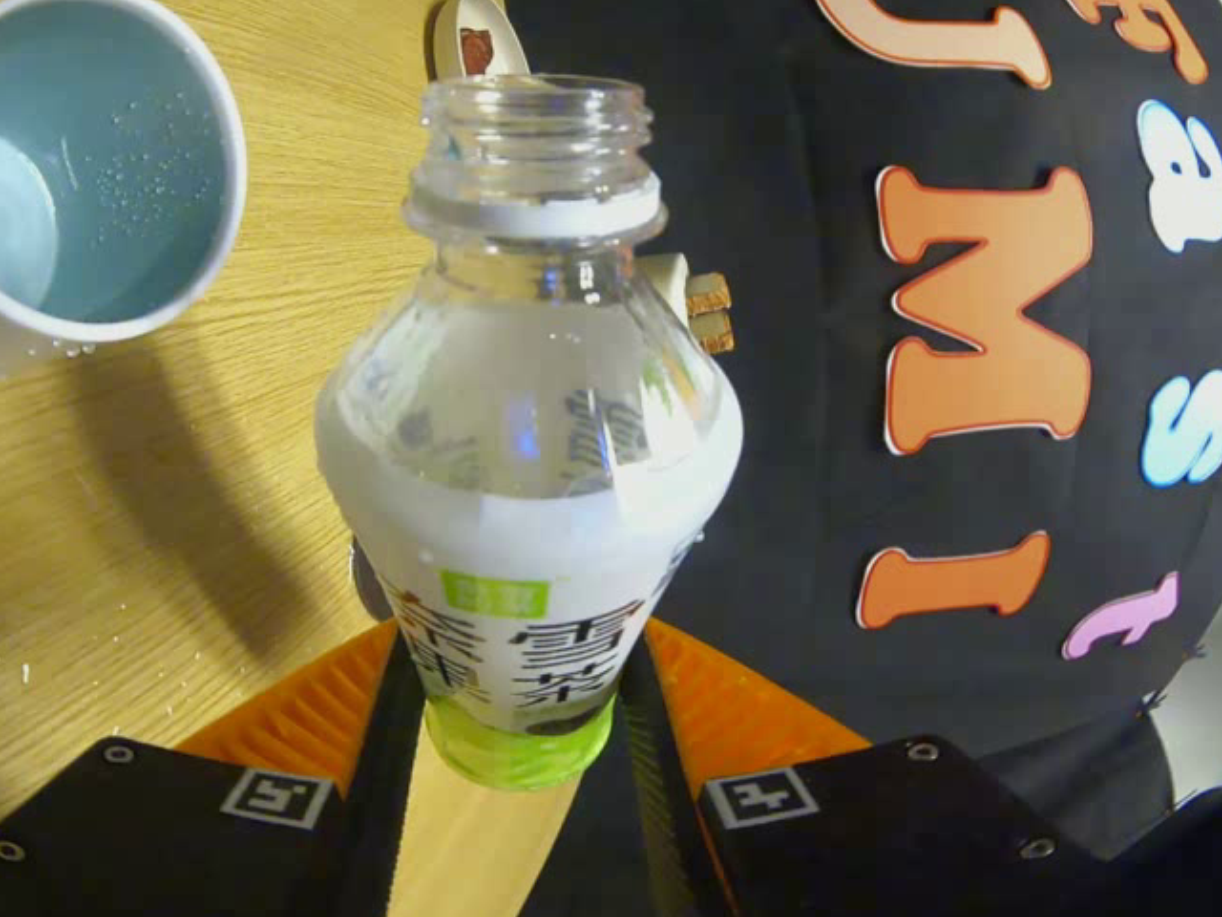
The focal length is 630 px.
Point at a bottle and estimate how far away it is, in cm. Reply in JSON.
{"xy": [522, 407], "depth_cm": 7.3}
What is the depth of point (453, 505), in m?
0.071
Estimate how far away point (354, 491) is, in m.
0.077
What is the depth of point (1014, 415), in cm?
59.2
